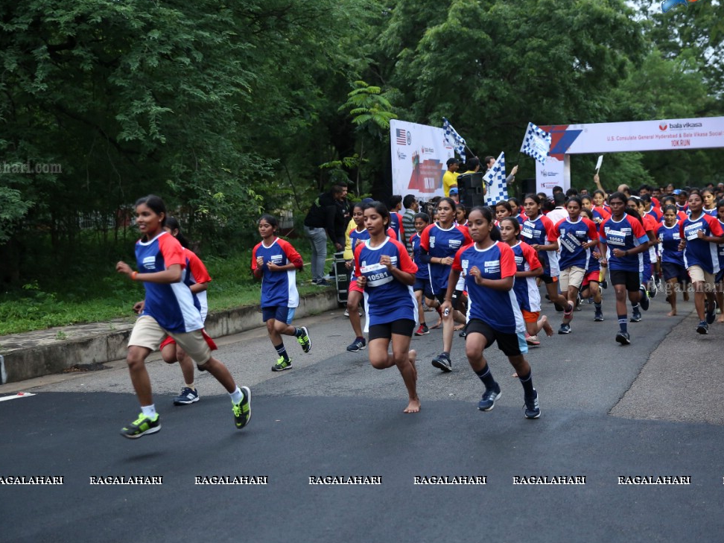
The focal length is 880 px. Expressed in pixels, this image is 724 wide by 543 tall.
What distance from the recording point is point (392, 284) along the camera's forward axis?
7.53m

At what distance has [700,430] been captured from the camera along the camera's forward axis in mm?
6408

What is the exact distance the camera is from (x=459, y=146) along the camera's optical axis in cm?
2083

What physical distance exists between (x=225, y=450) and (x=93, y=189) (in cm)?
1138

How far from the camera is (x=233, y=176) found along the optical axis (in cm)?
1560

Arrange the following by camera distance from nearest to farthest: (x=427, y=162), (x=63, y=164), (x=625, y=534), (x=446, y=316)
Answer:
(x=625, y=534)
(x=446, y=316)
(x=63, y=164)
(x=427, y=162)

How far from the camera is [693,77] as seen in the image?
49.4 m

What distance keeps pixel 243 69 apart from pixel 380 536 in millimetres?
12377

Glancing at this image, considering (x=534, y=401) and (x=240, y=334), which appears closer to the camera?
(x=534, y=401)

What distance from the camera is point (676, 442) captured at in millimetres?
6112

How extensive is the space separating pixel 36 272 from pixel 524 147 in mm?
11676

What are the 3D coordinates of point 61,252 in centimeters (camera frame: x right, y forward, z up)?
(-590, 1755, 38)

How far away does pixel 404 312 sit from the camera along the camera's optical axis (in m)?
7.42

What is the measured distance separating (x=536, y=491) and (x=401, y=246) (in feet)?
9.77

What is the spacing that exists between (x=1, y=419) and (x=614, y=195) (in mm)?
7839

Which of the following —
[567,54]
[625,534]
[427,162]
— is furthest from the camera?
[567,54]

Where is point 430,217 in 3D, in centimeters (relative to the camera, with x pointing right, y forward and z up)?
(127, 1621, 100)

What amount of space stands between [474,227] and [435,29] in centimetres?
2053

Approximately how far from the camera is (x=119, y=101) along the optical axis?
14.1 meters

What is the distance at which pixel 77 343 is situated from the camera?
10.7 m

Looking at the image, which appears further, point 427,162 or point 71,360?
point 427,162

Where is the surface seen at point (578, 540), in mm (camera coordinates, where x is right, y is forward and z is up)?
(1072, 4353, -1332)
